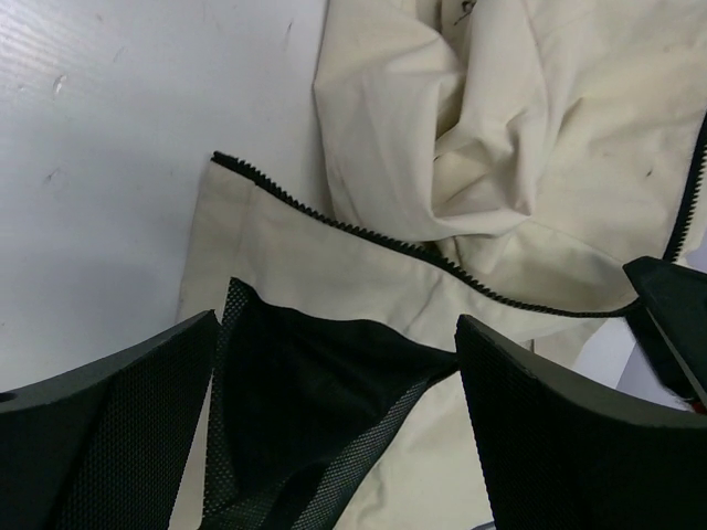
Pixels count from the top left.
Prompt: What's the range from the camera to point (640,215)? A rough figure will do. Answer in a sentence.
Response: Along the camera's viewing axis, point (640,215) is 10 in out.

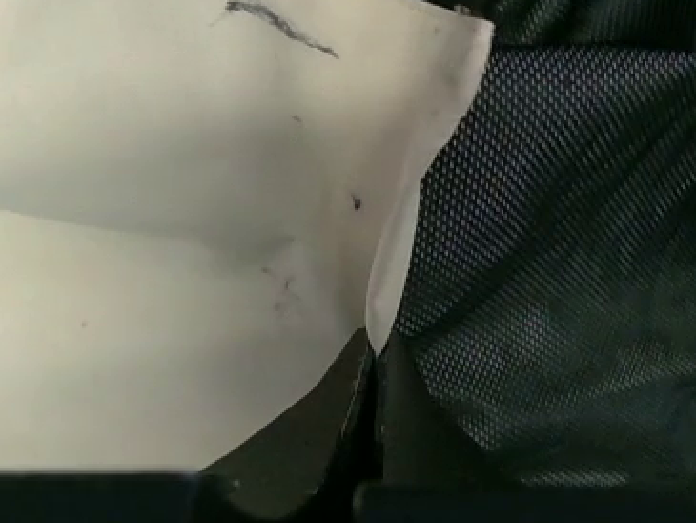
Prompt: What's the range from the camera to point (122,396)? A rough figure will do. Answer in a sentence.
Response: Along the camera's viewing axis, point (122,396) is 8 in out.

